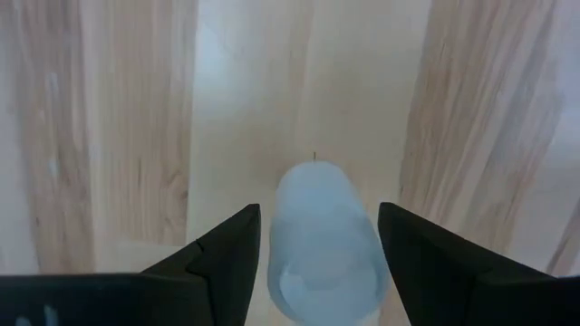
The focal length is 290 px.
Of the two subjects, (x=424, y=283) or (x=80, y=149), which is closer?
(x=424, y=283)

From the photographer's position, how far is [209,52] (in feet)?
0.382

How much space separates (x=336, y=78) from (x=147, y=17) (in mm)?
78

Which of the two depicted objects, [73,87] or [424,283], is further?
[73,87]

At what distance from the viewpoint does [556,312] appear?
0.042 metres

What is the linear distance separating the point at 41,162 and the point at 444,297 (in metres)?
0.162

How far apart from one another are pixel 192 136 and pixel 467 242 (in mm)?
107

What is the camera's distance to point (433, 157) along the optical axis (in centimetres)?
13.1

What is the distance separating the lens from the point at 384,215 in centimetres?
10.1

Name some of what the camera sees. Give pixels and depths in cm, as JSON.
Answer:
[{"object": "small pale bluish bottle", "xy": [323, 244], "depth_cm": 8.6}]

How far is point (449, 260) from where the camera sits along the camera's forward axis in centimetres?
6.5

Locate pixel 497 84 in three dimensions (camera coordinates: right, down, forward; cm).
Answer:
(8.6, -3.4, 12.2)

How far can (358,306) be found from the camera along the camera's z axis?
84 mm

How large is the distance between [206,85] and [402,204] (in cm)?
10.2

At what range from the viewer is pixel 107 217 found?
136 mm

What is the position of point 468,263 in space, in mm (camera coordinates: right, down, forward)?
(38, 21, 62)

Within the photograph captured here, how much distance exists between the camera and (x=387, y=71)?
120 millimetres

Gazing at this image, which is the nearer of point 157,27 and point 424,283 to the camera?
point 424,283
